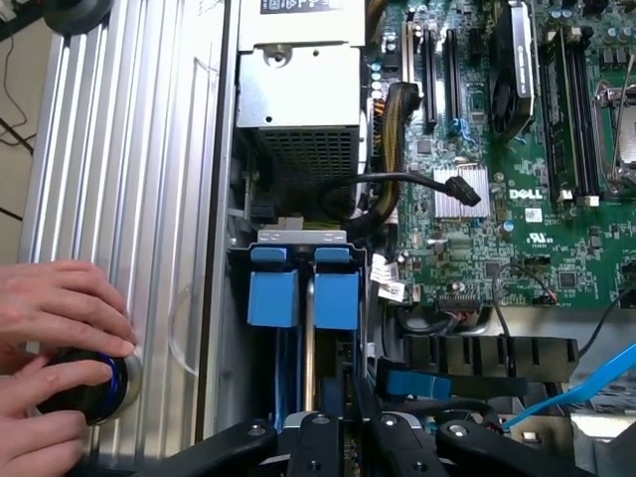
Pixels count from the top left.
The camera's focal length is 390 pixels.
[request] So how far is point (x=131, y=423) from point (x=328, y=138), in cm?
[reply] 30.9 cm
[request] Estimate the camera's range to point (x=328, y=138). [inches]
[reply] 8.3 in
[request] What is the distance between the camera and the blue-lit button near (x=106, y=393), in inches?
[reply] 12.4 in
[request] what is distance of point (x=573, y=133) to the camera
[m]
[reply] 0.309 m
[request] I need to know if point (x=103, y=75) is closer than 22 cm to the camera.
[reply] No
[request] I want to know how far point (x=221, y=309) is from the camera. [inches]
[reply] 7.2 in
